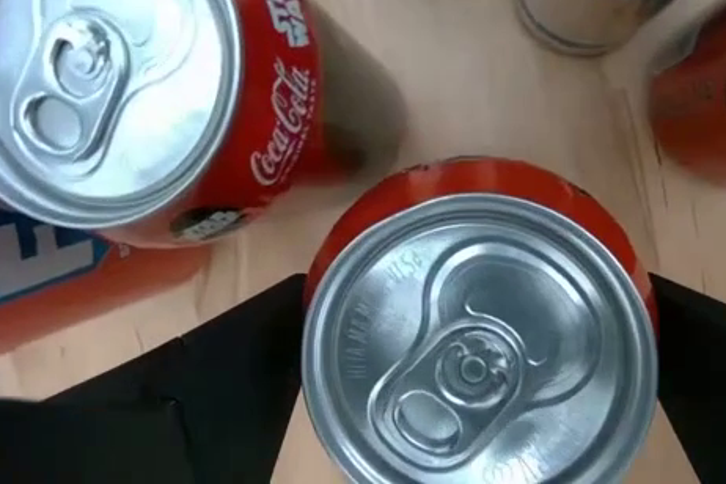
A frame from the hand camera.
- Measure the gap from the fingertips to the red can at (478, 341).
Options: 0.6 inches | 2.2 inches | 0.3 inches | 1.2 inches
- 1.2 inches
